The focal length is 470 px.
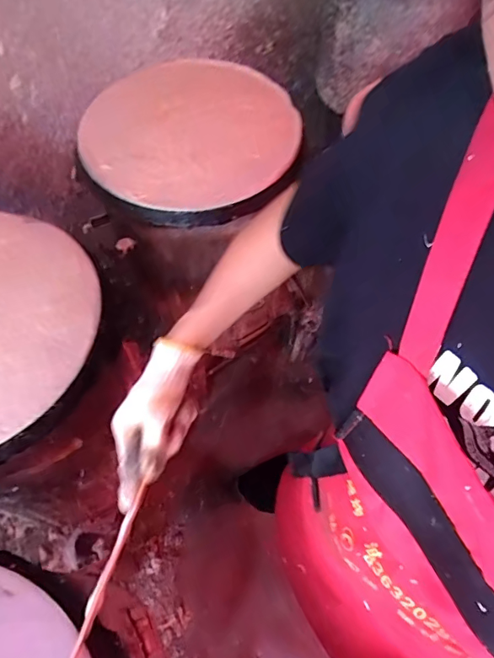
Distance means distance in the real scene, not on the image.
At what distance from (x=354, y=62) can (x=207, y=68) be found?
53.7 centimetres

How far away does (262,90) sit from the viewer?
88.3 cm

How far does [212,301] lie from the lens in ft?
1.629

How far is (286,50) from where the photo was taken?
4.977ft

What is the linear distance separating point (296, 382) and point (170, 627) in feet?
2.543

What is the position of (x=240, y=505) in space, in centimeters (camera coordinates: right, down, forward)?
(-1.8, 52.0, 137.8)

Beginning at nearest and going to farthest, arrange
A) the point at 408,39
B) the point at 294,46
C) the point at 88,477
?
1. the point at 88,477
2. the point at 408,39
3. the point at 294,46

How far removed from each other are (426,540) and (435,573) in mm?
24

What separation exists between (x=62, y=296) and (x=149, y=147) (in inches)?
13.49

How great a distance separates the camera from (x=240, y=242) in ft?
1.641

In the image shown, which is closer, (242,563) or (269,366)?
(242,563)

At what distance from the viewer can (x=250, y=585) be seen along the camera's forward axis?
128.2 centimetres

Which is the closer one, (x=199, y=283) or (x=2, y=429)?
(x=2, y=429)

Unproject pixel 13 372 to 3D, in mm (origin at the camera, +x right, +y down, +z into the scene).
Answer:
(-281, 53, 573)

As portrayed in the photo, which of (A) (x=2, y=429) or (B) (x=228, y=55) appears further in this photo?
(B) (x=228, y=55)

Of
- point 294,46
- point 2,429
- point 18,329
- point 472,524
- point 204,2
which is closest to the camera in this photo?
point 472,524

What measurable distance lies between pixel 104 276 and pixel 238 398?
24.19 inches

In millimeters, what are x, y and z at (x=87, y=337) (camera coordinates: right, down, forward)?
(-203, 11, 605)

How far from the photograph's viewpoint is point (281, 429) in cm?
150.0

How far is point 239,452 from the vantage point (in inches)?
56.84

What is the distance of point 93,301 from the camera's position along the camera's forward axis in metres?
0.626

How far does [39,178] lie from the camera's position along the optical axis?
4.669 feet

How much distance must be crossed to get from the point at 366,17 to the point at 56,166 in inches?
37.33
